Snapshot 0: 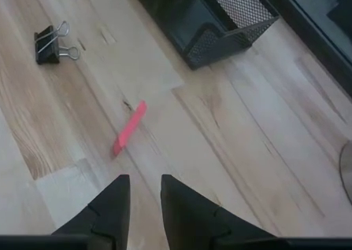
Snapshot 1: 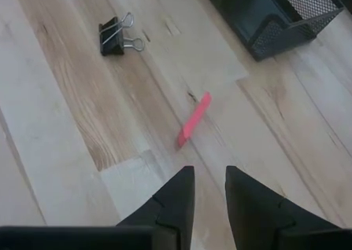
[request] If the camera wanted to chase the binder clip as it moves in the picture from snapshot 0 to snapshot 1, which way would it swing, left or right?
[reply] right
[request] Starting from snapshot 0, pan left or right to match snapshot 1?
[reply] left
